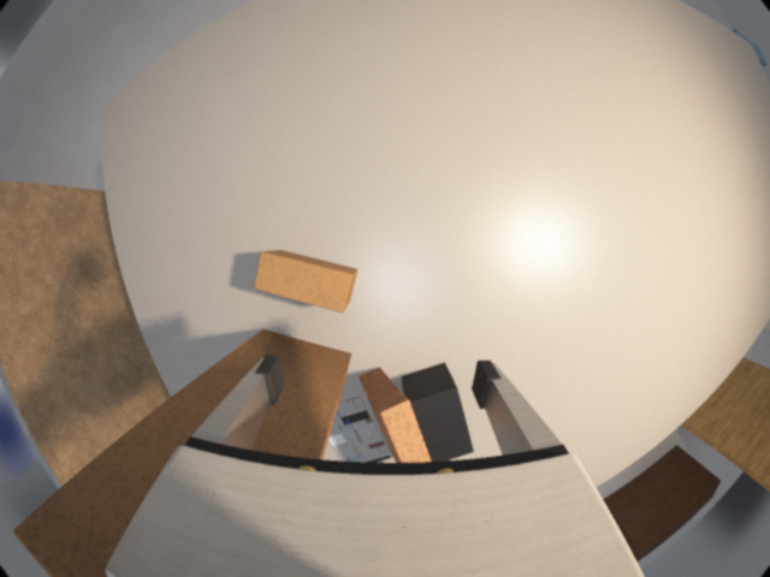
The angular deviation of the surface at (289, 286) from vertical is 90 degrees.
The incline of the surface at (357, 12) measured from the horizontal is 0 degrees.
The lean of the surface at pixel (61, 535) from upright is 0 degrees.
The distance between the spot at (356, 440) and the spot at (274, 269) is 19.5 cm.
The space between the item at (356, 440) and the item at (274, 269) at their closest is 9.6 cm.
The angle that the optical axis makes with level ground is 82 degrees.
